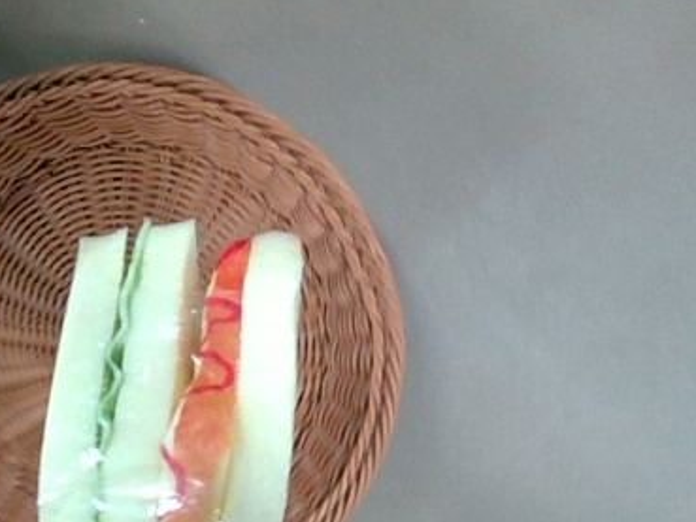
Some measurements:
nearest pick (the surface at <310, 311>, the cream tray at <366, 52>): no cream tray in this image
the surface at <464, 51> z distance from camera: 0.400 m
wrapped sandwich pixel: <172, 485>
